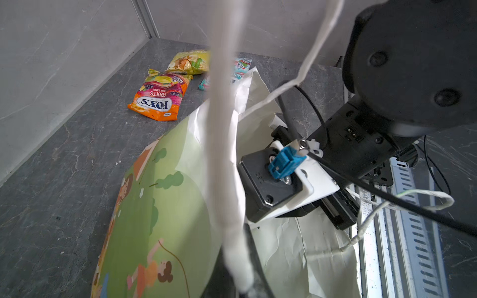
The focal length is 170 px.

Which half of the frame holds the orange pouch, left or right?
left
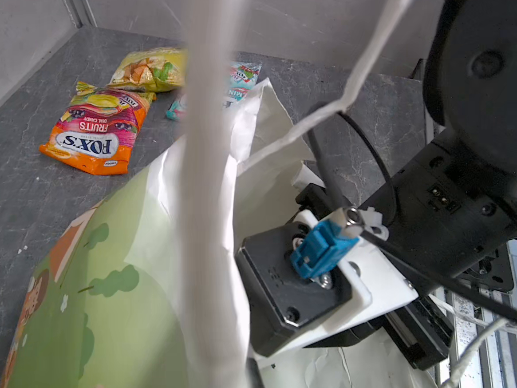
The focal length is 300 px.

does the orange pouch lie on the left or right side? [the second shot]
left
